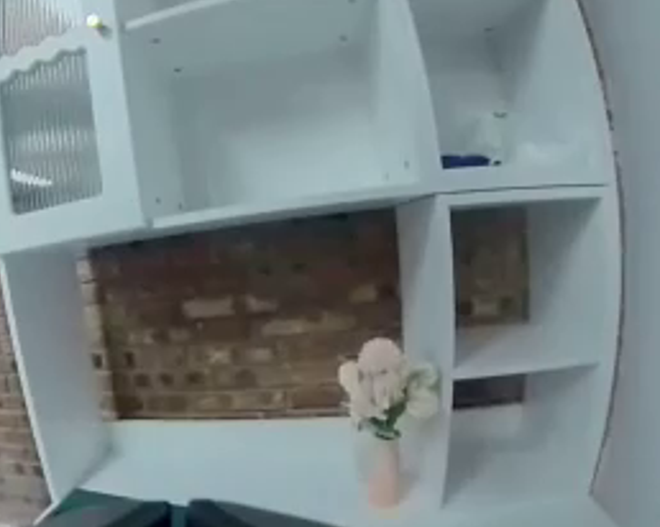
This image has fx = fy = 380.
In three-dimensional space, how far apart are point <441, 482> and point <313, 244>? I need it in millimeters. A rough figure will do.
They're about 513 mm apart.
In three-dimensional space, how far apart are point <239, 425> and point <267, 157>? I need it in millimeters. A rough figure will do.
They're about 566 mm apart.
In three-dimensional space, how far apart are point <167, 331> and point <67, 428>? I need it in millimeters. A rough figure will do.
They're about 321 mm apart.
